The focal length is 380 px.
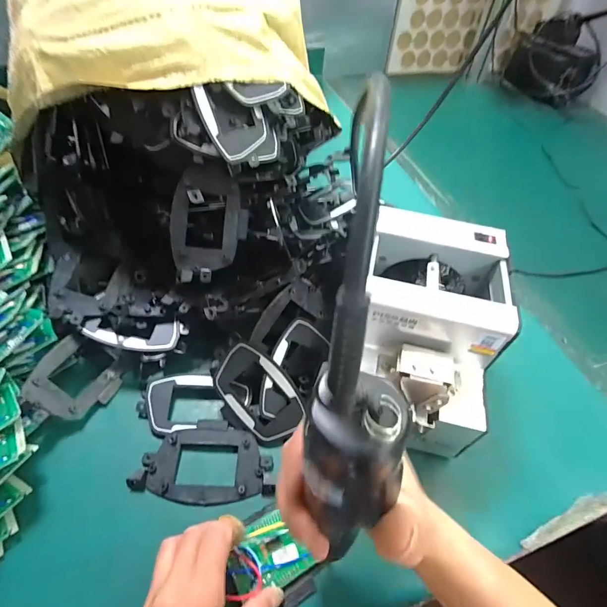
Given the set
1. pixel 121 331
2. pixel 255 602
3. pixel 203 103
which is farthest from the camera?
pixel 121 331

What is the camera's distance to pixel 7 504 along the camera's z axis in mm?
308

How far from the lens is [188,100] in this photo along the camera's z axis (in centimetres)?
33.2

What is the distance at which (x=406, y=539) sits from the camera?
5.49 inches

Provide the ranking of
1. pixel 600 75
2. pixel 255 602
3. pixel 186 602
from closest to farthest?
pixel 186 602 < pixel 255 602 < pixel 600 75

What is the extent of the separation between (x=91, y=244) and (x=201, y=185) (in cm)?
15.4

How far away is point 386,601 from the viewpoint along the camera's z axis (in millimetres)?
292

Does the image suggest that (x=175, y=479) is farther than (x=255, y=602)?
Yes

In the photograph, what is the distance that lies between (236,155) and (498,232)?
0.841 ft

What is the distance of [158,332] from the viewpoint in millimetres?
387

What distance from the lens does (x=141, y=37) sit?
323 mm

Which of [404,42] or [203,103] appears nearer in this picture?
[203,103]

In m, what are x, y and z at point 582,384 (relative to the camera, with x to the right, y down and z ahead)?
(0.315, 0.091, 0.427)

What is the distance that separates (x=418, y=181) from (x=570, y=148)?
15.50 inches

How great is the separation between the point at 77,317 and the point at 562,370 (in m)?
0.53

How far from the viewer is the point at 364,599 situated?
11.61 inches

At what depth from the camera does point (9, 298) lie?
0.37 m

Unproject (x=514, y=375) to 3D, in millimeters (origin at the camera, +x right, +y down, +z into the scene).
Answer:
(240, 82, 429)

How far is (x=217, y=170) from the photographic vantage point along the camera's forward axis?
1.188 ft

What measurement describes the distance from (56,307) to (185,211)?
15.5 centimetres

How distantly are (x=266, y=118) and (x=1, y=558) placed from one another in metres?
0.43

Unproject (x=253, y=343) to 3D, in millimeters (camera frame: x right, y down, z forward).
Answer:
(-50, 41, 383)
